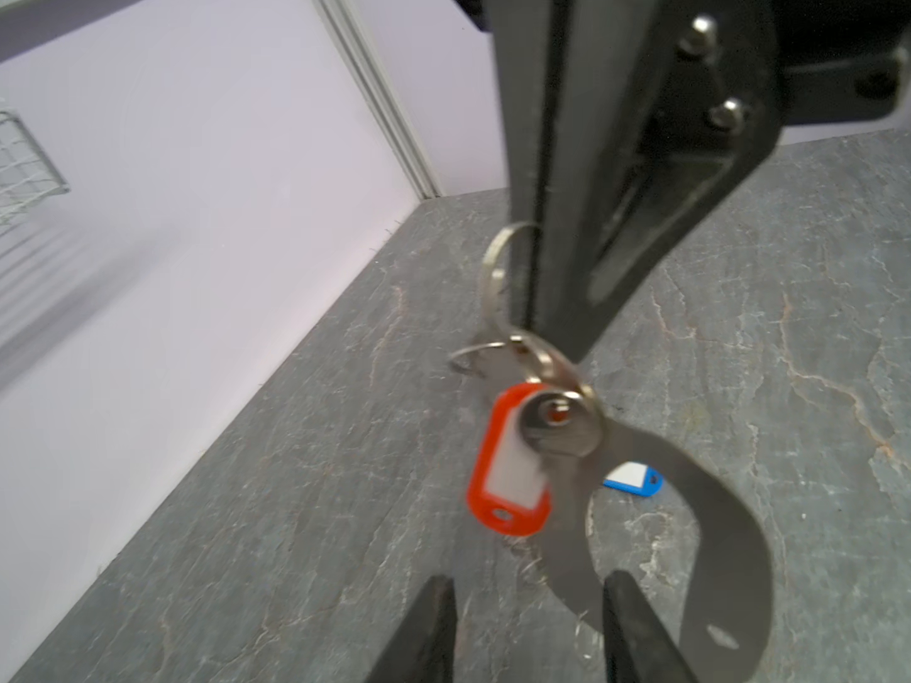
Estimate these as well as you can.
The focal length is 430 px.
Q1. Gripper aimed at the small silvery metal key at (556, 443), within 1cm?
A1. No.

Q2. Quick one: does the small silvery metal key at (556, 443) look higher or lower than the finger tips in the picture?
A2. Higher.

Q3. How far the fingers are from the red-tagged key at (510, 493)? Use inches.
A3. 0.9in.

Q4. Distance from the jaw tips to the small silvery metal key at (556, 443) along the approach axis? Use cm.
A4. 1.4cm.

